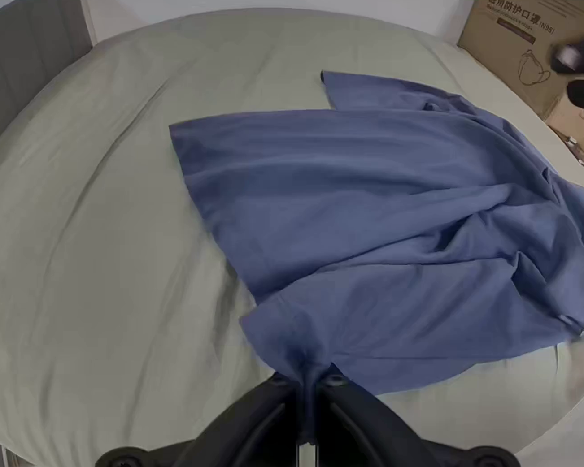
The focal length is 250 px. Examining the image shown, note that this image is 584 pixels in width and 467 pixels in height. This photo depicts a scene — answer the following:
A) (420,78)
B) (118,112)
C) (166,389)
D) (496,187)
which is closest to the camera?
(166,389)

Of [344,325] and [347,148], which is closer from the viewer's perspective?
[344,325]

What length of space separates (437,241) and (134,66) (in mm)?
569

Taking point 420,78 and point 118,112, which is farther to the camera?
point 420,78

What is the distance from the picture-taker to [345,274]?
5.95 inches

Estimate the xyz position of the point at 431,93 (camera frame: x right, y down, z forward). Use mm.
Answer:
(206, -219, 316)

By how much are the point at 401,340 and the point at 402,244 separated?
0.069 meters

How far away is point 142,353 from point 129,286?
0.155 ft

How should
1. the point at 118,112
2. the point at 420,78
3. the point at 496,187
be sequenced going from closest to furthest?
the point at 496,187 < the point at 118,112 < the point at 420,78

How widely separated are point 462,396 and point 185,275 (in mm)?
206

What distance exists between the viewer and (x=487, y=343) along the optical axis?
0.137 m

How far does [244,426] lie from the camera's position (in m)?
0.059

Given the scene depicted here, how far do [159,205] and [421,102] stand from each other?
33.6 centimetres

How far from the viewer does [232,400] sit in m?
0.119

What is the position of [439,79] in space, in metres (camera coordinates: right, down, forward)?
(0.281, -0.313, 0.390)

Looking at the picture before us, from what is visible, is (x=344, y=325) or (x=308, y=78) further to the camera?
(x=308, y=78)

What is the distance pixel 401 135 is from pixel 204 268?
8.47 inches

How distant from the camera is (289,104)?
0.270 metres

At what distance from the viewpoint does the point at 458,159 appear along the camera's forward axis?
8.53 inches

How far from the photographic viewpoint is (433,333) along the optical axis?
0.139m

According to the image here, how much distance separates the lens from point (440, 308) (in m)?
0.145

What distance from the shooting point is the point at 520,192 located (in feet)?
0.649

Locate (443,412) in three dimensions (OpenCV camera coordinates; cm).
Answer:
(9.9, 11.5, 11.8)
